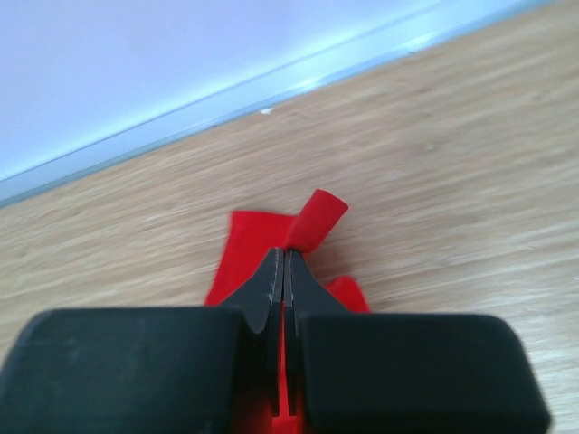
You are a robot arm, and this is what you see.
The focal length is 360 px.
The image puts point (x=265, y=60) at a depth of 28.9 centimeters.
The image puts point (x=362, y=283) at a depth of 22.9 centimeters.
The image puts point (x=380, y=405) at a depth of 3.0 centimeters.
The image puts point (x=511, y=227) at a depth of 20.7 centimeters.
